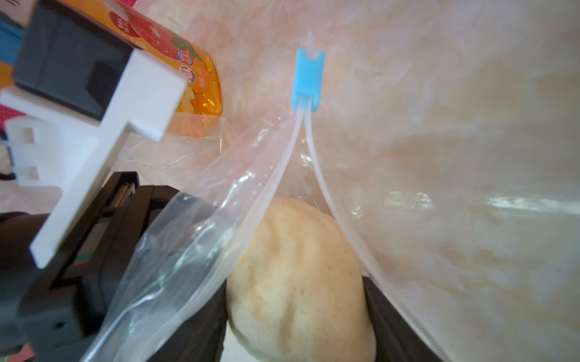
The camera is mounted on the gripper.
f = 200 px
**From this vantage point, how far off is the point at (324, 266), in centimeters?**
About 8.0 cm.

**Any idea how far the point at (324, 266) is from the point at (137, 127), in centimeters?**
Around 8.2 cm, point to point.

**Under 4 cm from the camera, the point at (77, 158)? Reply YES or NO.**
NO

